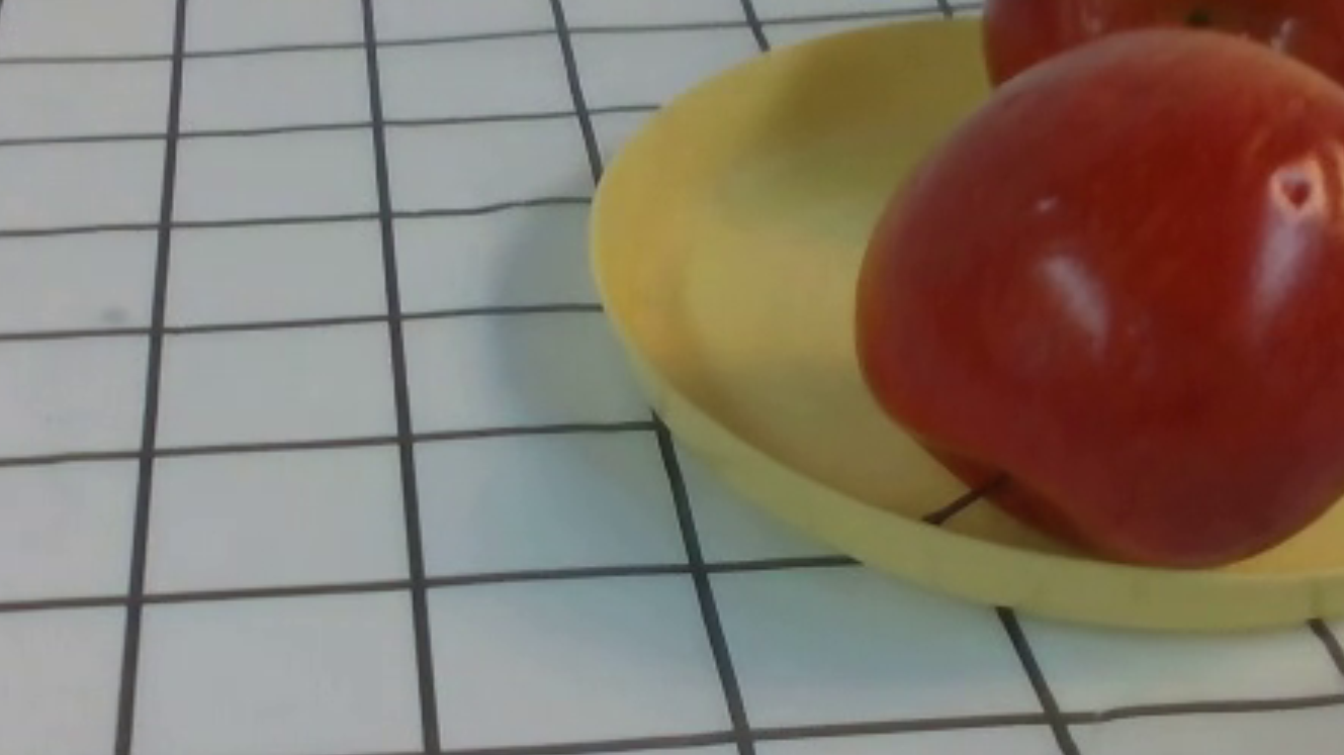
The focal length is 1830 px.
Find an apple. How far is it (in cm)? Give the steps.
Pixel: (1130, 289)
Edge pixels: (1128, 31), (1128, 559)
Apparent span = 559 − 31 = 528 px
Real span ≈ 7.6 cm
Depth = focal length × real span ÷ apparent span = 1830 × 7.6 ÷ 528 = 26.3 cm
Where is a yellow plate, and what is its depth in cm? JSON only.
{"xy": [738, 210], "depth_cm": 37.5}
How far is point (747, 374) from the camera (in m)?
0.337
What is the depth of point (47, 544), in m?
0.313
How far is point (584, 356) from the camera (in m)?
0.346
